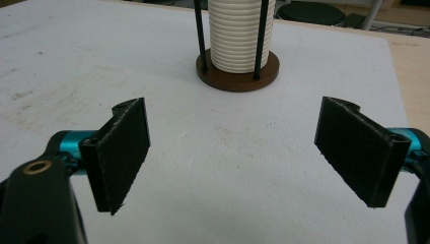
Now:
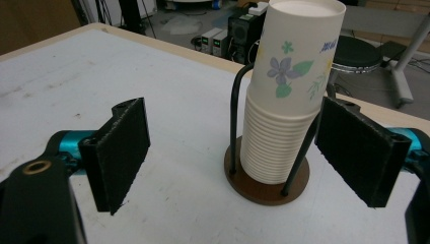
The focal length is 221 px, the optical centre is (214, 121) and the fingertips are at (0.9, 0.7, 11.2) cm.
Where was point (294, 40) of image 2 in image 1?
out of view
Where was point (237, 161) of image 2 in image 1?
[209, 62]
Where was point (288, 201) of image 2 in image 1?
[261, 86]
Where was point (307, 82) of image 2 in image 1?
out of view
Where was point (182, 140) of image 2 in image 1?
[152, 59]
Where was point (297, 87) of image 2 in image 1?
out of view
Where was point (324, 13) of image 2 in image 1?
out of view
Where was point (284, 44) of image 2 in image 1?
out of view
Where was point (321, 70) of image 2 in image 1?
out of view
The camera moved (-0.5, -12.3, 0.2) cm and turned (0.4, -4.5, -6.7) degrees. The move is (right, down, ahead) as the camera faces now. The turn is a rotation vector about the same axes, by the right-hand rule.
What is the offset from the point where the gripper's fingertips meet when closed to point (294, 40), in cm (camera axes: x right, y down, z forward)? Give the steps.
In image 1: out of view, so can't triangulate
Depth by eye ≈ 15.0 cm
Right of the camera = (x − centre x) × depth ÷ focal length = (294 − 214) × 15.0 ÷ 221 = 5.4 cm
Down from the camera = (y − centre y) × depth ÷ focal length = (40 − 121) × 15.0 ÷ 221 = -5.5 cm
Offset = (right, down, depth) − fingertips = (5.4, -5.5, 15.0) − (0.9, 0.7, 11.2) = (4.5, -6.2, 3.8) cm
Would the fingertips close on that exact spot? no
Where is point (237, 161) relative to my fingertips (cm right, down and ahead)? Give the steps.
In image 1: (209, 62)
Lens distortion: small
With the camera's turn undone = (209, 62) rotated by (-0.4, 4.5, 6.7) degrees = (233, 64)
Shift in y = 64 − 161 = -97 px
Pixels from centre = 64 − 121 = -57 px
Depth = (focal length × move down − pixels from centre × move ahead) ÷ shift = (221 × (-12.3) − (-57) × 0.2) ÷ (-97) = (-2718.3 − (-11.4)) ÷ (-97) = -2706.9 ÷ (-97) = 27.9 cm
Right of the camera = (x − centre x) × depth ÷ focal length = (237 − 214) × 27.9 ÷ 221 = 2.9 cm
Down from the camera = (y − centre y) × depth ÷ focal length = (161 − 121) × 27.9 ÷ 221 = 5.0 cm
Offset = (right, down, depth) − fingertips = (2.9, 5.0, 27.9) − (0.9, 0.7, 11.2) = (2.0, 4.3, 16.7) cm
Would the fingertips close on that exact spot? no
